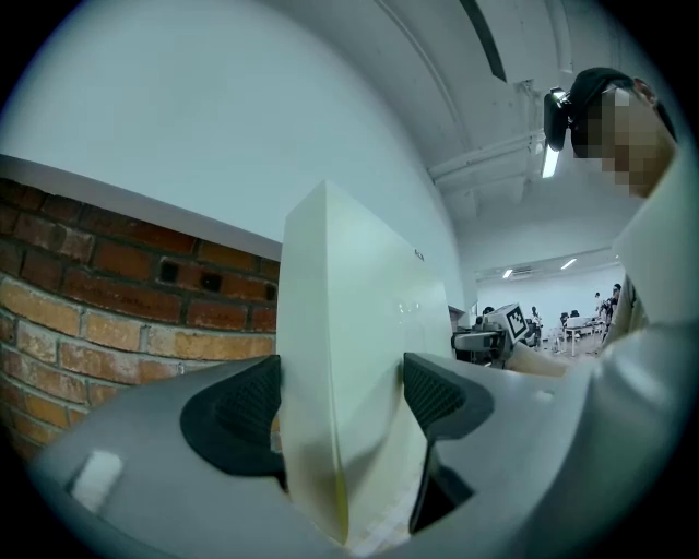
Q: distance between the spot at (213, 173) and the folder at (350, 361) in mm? 245 mm
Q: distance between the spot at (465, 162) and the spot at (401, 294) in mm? 2092 mm
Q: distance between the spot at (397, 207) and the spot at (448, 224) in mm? 1905 mm
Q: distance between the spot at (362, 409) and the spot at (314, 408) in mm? 23 mm
